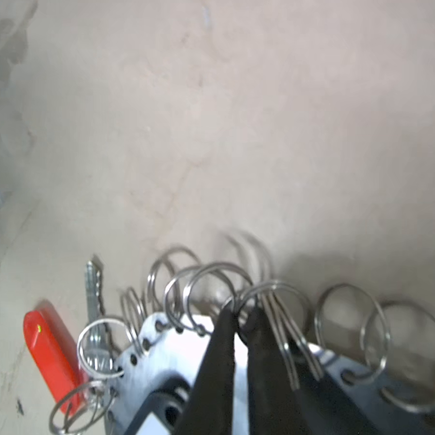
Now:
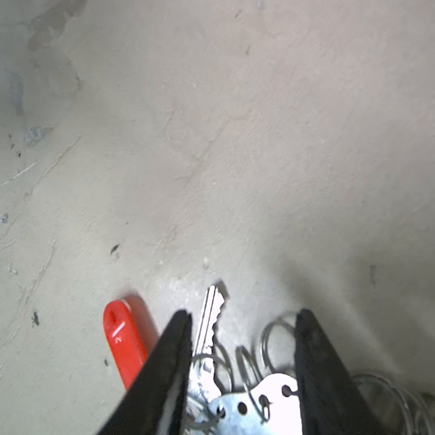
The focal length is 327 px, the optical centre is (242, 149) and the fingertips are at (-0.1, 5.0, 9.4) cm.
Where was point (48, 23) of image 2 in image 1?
out of view
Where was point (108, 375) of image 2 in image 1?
out of view
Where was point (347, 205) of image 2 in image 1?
[335, 260]
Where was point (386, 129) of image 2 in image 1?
[371, 162]
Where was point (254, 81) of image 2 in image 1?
[213, 117]
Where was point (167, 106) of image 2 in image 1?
[122, 157]
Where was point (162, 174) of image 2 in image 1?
[125, 236]
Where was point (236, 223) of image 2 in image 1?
[211, 292]
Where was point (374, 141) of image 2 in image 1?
[359, 177]
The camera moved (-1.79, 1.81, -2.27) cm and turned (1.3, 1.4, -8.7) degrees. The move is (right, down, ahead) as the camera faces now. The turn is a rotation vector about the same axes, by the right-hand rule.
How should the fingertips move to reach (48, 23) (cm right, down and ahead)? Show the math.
Same point in image 1: out of view, so can't triangulate
Depth ≈ 21.8 cm
Right of the camera ≈ -13.0 cm
Down from the camera ≈ -7.9 cm
Offset = (right, down, depth) - fingertips = (-13.0, -7.9, 21.8) - (-0.1, 5.0, 9.4) = (-12.9, -12.9, 12.4) cm
Between the fingers? no
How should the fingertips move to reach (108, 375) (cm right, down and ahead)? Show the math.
Same point in image 1: out of view, so can't triangulate
Depth ≈ 15.2 cm
Right of the camera ≈ -6.2 cm
Down from the camera ≈ 9.9 cm
Offset = (right, down, depth) - fingertips = (-6.2, 9.9, 15.2) - (-0.1, 5.0, 9.4) = (-6.1, 4.9, 5.8) cm
Between the fingers? no
